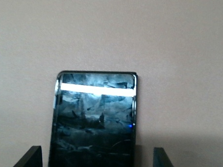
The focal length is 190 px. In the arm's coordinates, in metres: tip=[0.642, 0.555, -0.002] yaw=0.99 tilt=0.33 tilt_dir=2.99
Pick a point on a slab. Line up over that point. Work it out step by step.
Slab: pixel (93, 132)
Spot straight below the gripper: (99, 152)
Offset right in the image ~ -0.004 m
Offset up in the image ~ 0.018 m
Image right, in the arm's axes = (cos(yaw), sin(yaw)) = (cos(0.99), sin(0.99)) = (0.549, 0.836)
Image up, in the arm's axes = (-sin(yaw), cos(yaw)) = (-0.836, 0.549)
Move = offset right * image right + offset up * image up = -0.004 * (0.549, 0.836) + 0.018 * (-0.836, 0.549) = (-0.017, 0.007) m
Target = tip + move = (0.642, 0.555) + (-0.017, 0.007) = (0.625, 0.562) m
Distance to move = sqrt((-0.017)**2 + 0.007**2) = 0.018 m
Lined up before moving (within 0.02 m)? 0.018 < 0.02, so yes
